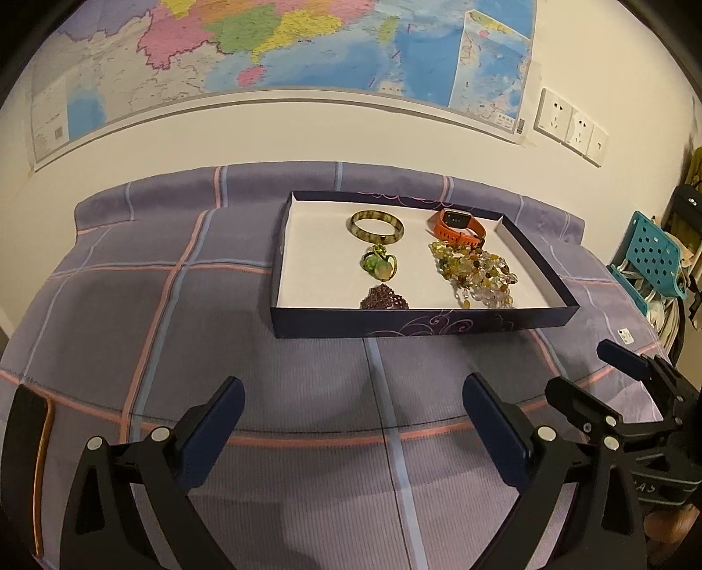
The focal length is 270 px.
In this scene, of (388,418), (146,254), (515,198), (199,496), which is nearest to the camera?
(199,496)

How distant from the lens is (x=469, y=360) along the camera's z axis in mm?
189

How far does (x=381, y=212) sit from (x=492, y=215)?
170mm

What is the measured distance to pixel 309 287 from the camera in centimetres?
22.3

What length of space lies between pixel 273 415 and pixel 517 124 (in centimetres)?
51.8

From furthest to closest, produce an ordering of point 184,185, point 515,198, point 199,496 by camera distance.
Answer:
1. point 515,198
2. point 184,185
3. point 199,496

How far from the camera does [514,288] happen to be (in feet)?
0.855

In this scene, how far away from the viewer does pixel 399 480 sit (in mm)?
125

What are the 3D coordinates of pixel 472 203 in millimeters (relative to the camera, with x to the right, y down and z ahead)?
(200, -164, 392)

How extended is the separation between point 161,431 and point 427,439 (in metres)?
0.141

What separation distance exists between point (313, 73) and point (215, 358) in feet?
1.146

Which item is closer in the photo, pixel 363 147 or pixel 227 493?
pixel 227 493

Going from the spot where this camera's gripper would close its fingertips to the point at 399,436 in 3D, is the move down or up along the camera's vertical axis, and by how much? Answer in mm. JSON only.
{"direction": "down", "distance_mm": 45}

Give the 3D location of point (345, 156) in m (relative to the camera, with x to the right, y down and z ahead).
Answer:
(-0.009, -0.211, 0.348)

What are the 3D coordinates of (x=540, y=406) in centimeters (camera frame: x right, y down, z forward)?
(14.9, 8.2, 16.2)

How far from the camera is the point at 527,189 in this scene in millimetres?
405

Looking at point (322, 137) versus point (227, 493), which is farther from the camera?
point (322, 137)

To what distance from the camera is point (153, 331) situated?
0.168 meters

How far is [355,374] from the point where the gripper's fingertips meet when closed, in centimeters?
4.4

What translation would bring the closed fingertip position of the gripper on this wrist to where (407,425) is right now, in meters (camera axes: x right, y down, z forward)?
(0.034, 0.041, 0.020)

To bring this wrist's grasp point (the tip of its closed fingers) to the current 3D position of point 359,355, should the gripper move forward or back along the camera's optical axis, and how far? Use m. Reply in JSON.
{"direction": "forward", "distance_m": 0.054}

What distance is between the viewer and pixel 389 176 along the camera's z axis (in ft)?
1.172

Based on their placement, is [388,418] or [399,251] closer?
[388,418]

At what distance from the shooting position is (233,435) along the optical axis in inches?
5.18

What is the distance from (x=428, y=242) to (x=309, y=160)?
207 mm

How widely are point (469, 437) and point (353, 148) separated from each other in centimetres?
37.2

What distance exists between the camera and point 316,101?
0.930 feet
